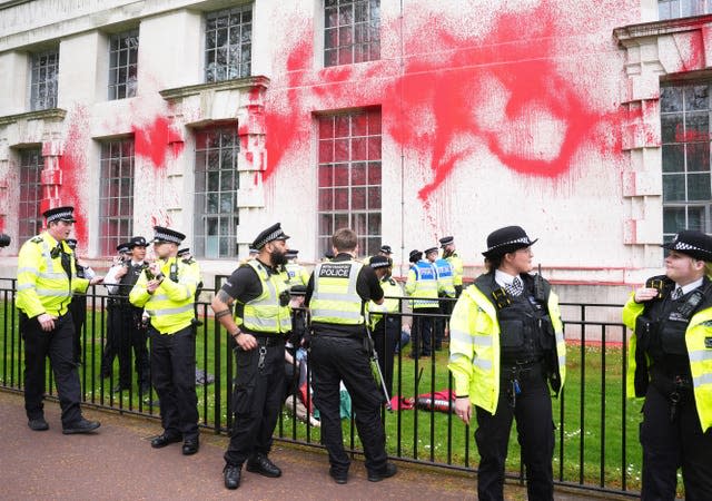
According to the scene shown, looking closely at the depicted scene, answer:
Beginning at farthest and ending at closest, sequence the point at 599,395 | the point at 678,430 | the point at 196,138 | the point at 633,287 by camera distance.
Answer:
the point at 196,138
the point at 633,287
the point at 599,395
the point at 678,430

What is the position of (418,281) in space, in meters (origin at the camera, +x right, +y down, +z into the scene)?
(1.19, 0.58, 11.12)

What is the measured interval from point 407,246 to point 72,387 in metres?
8.39

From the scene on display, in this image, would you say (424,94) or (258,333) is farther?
(424,94)

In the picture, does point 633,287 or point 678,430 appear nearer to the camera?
point 678,430

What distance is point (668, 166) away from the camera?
11570mm

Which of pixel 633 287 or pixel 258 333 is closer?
pixel 258 333

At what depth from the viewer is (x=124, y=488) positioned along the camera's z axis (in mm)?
4582

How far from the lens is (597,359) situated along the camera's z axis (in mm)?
10172

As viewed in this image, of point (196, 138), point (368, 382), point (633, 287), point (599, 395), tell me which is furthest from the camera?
point (196, 138)

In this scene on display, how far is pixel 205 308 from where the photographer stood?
595cm

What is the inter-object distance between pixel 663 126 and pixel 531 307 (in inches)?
382

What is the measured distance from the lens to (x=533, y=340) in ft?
11.9

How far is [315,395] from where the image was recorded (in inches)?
193

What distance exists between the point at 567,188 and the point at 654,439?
9002 millimetres

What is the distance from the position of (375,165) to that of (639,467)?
9869 mm

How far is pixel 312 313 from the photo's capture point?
4.93 m

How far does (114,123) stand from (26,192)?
4.90m

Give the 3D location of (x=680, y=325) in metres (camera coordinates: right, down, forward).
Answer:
(1.85, 0.43, 3.37)

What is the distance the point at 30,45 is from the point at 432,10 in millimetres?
13516

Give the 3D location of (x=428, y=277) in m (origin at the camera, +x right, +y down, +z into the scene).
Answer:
(1.38, 0.52, 11.14)

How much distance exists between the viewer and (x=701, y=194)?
11383 mm

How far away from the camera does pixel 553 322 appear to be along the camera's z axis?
3705 mm
